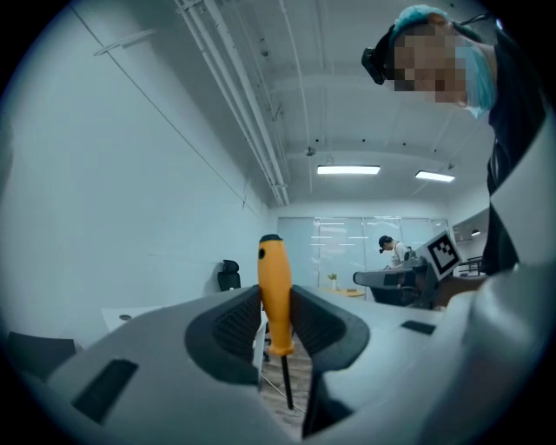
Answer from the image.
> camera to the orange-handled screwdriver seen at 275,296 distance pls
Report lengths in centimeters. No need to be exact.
10cm from the camera.
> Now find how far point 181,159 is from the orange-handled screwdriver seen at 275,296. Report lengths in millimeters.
They're about 1408mm apart.
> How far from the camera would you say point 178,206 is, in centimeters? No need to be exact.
Roughly 102cm.
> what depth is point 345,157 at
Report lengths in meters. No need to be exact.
Close to 2.62m.
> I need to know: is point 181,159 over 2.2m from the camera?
No.
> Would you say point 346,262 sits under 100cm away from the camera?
No.
